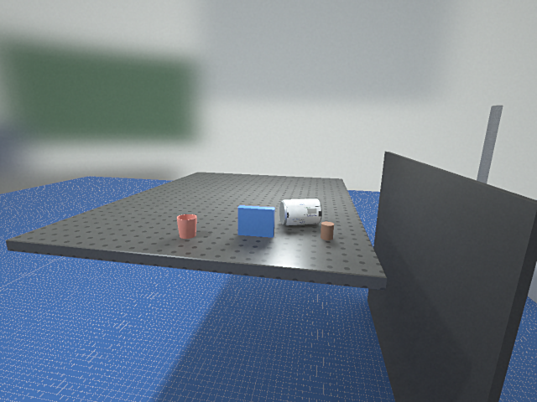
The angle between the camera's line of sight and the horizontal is 14°.
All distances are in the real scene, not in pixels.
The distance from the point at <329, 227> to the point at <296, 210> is 11.6 centimetres.
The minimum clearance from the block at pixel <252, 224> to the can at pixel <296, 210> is 5.6 centimetres.
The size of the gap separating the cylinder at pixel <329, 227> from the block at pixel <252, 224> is 12.1 centimetres.
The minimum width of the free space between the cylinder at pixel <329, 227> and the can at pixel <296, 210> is 6.4 centimetres.
